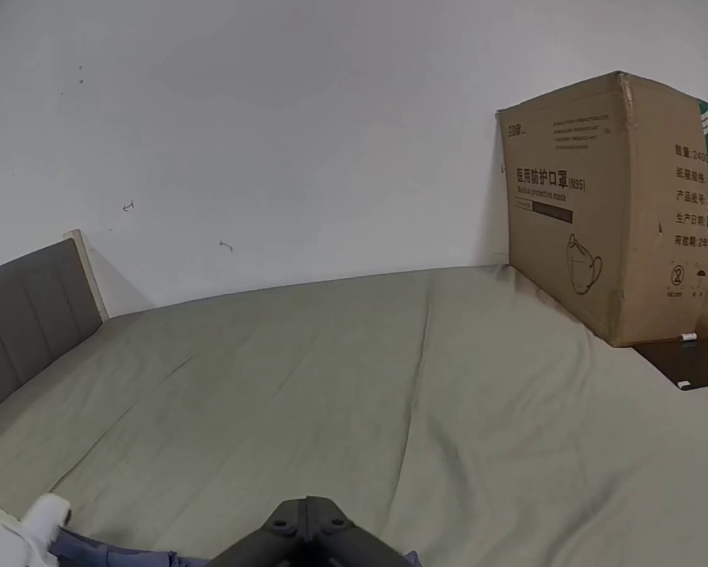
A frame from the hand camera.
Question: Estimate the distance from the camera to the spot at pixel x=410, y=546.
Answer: 267 millimetres

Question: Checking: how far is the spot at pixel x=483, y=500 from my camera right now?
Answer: 308 millimetres

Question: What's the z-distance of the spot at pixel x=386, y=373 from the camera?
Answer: 569 millimetres

